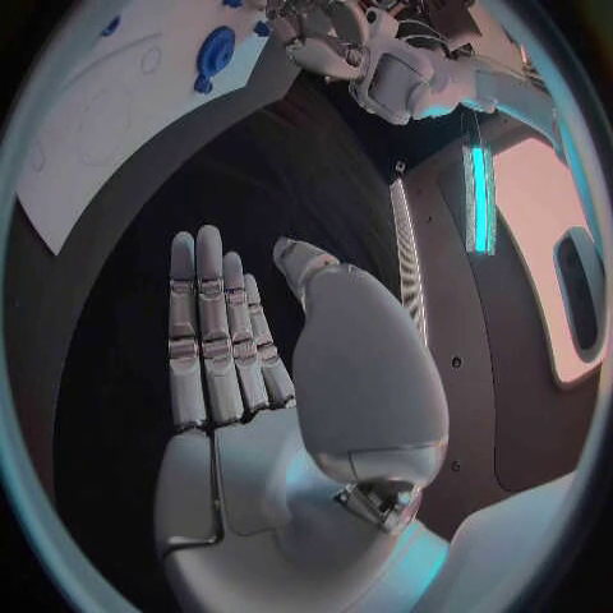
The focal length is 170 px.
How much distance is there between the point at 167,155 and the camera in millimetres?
179
